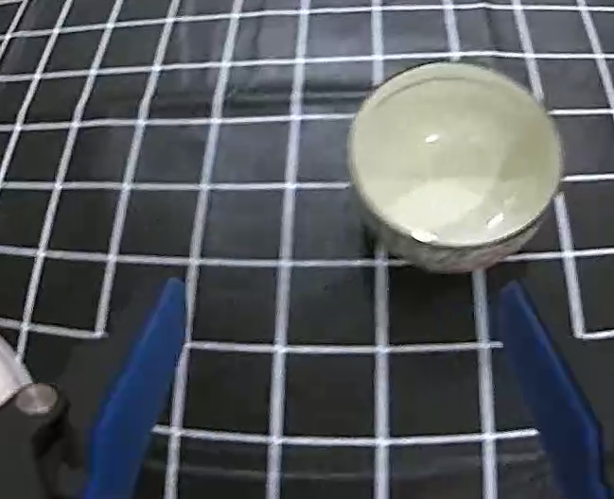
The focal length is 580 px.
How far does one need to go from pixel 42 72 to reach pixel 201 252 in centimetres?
20.4

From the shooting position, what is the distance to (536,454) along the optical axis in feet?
0.823

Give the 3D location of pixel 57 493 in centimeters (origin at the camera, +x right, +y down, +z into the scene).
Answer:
(-3.3, 3.4, 6.8)

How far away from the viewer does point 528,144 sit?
0.273 m

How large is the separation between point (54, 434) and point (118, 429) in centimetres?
1.0

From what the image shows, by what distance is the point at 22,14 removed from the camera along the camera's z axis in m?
0.420

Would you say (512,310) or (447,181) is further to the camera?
(447,181)

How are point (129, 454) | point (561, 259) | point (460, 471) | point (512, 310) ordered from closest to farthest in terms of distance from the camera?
point (129, 454) → point (512, 310) → point (460, 471) → point (561, 259)

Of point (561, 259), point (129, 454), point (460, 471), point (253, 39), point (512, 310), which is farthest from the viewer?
point (253, 39)

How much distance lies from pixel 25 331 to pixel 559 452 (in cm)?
30.2

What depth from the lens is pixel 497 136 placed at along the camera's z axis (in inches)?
11.40

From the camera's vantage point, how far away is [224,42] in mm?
375

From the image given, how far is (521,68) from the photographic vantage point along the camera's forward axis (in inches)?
13.24

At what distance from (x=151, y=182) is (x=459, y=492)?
0.788 feet

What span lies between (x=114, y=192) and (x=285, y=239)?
0.363 ft

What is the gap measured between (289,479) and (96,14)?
1.175 feet

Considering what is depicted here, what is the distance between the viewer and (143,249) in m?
0.320

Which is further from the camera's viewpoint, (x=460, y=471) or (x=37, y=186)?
(x=37, y=186)

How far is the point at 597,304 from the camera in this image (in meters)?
0.274

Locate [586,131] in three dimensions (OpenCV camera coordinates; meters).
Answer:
(0.167, -0.065, 0.313)

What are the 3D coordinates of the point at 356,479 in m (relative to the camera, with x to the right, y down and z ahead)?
(0.021, 0.110, 0.259)

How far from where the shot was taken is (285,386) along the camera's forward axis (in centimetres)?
28.1

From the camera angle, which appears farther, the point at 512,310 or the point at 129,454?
the point at 512,310
